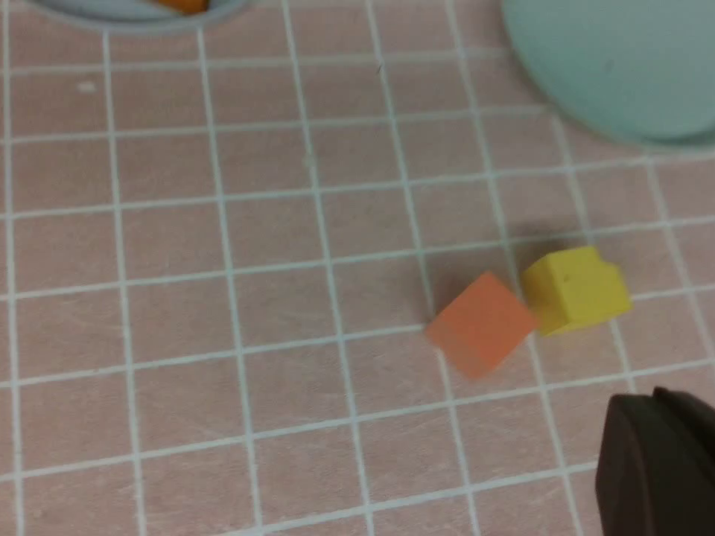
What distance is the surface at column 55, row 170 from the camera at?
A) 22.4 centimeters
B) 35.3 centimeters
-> B
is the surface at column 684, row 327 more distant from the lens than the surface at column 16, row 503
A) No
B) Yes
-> B
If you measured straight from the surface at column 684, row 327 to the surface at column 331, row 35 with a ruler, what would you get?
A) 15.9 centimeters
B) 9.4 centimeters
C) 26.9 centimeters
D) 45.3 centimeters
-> C
